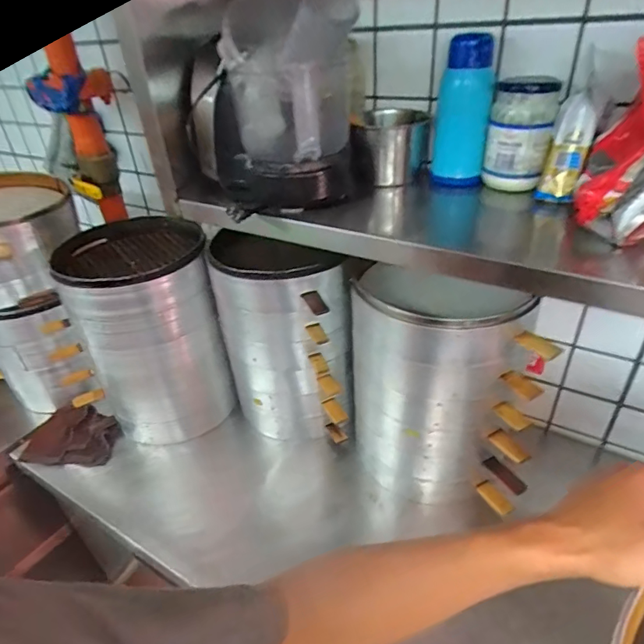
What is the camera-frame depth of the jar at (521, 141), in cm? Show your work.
Edges: (530, 75), (511, 193)
Real size across the line of sight ≈ 16.9 cm
Size in the image = sqrt((530 - 511)^2 + (193 - 75)^2) = 120 px
Focal length ≈ 460 px
Depth = focal length * real size / size in the image = 460 * 16.9 / 120 = 64.8 cm
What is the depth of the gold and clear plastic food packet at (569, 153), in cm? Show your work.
Edges: (586, 91), (552, 203)
Real size across the line of sight ≈ 15.2 cm
Size in the image = sqrt((586 - 552)^2 + (203 - 91)^2) = 117 px
Depth = focal length * real size / size in the image = 460 * 15.2 / 117 = 59.8 cm
